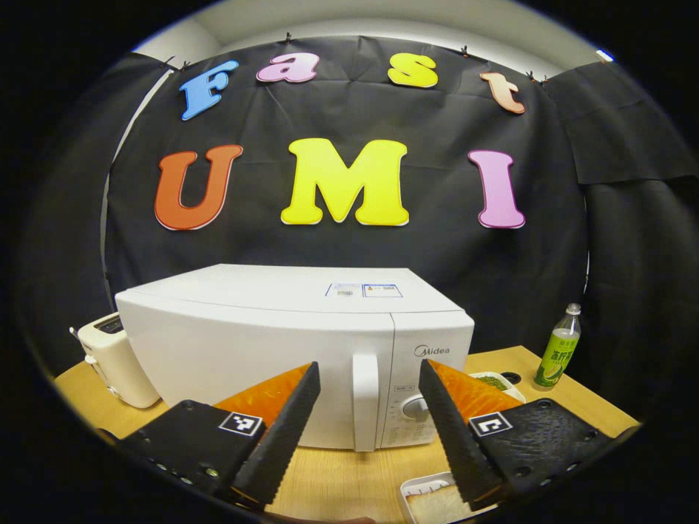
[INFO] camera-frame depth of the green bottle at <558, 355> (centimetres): 26
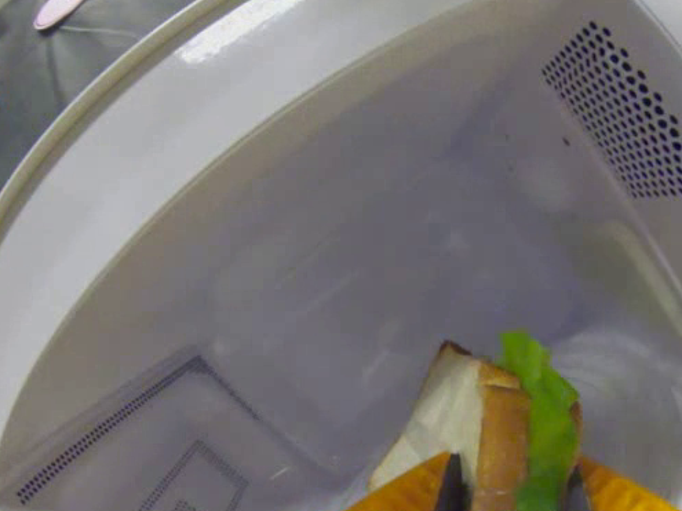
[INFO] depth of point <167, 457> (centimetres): 26
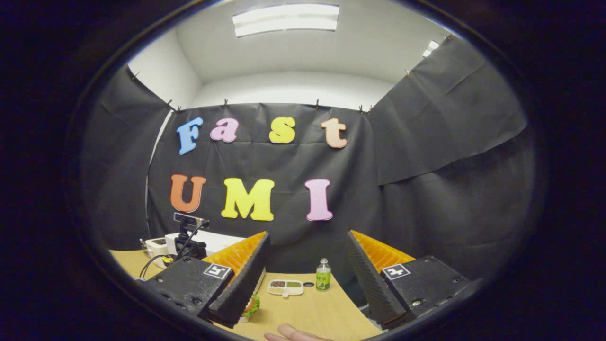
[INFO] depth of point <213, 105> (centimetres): 101
